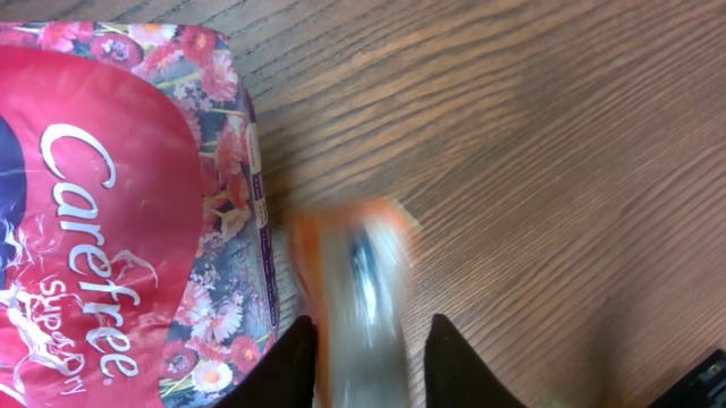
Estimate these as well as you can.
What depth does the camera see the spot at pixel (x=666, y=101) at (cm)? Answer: approx. 24.6 cm
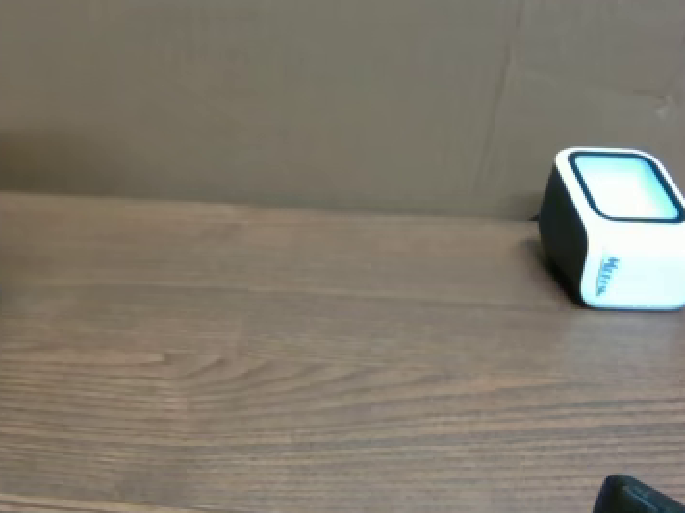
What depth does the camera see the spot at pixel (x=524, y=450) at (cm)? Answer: approx. 35.5 cm
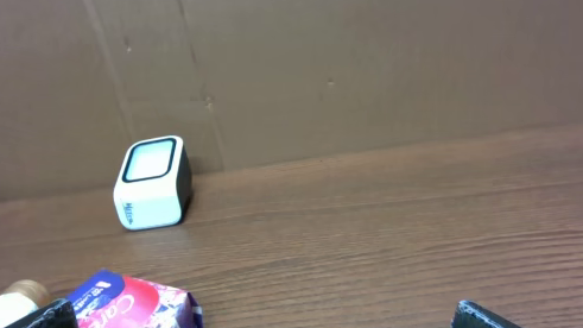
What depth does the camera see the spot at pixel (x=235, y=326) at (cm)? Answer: approx. 33.1 cm
